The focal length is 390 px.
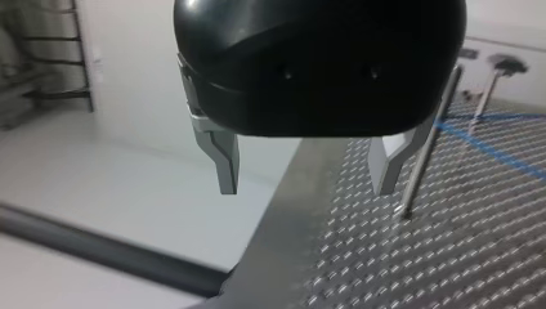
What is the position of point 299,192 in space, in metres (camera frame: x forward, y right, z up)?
(0.410, 0.023, -0.027)

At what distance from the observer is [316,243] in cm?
34.6

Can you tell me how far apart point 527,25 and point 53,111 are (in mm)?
1989

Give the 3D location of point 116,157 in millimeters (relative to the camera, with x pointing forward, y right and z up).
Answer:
(1606, -659, 37)

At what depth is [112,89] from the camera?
156.9cm

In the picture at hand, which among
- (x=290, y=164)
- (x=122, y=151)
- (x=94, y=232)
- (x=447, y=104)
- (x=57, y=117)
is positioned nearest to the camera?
(x=447, y=104)

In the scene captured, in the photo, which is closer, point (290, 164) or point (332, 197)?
point (332, 197)

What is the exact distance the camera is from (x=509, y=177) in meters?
0.49

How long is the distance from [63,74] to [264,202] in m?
1.17

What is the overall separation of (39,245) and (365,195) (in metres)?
0.32

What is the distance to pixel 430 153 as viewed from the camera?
1.184ft

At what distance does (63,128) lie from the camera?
1763 millimetres

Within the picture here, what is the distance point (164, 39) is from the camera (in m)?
1.40

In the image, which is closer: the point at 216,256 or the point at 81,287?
the point at 81,287

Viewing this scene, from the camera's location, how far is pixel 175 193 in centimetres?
144.9

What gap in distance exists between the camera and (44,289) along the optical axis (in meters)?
1.04

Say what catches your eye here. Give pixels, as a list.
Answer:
- blue cable (489, 151)
- upright post (426, 147)

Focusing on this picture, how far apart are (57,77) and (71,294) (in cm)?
121.9
